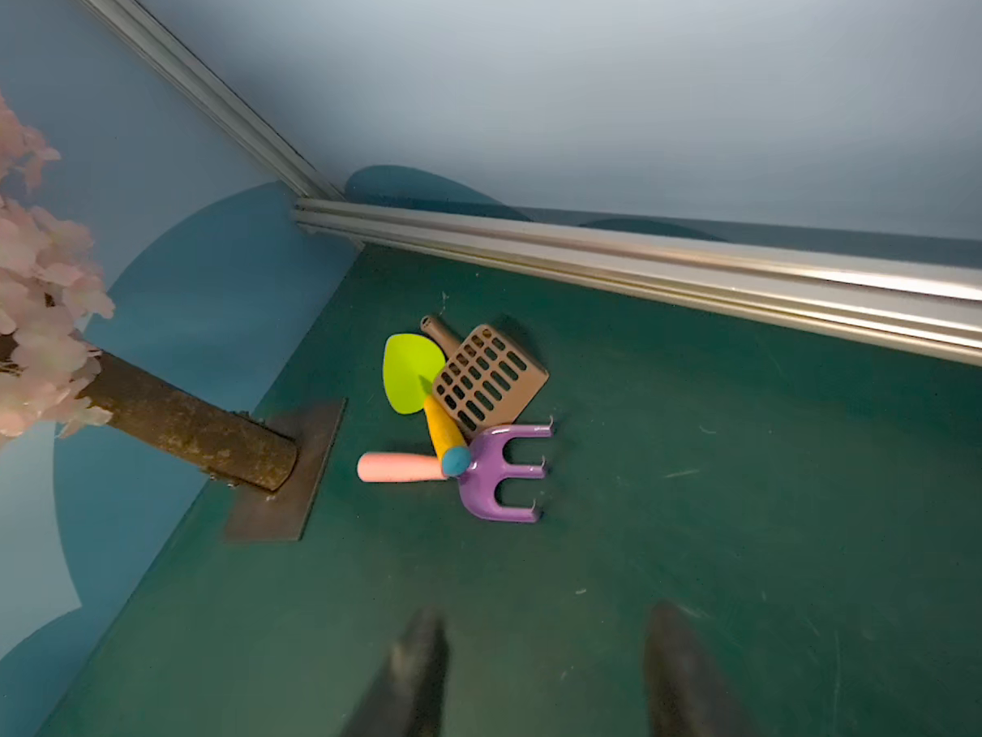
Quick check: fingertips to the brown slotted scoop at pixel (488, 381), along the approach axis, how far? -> 35.9 centimetres more.
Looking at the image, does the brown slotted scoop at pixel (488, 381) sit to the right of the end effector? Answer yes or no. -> No
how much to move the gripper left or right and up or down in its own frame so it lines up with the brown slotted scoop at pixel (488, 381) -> It's 4.6 centimetres to the left and 16.7 centimetres down.
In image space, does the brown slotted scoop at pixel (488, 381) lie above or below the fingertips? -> In the image, the brown slotted scoop at pixel (488, 381) is above the fingertips.
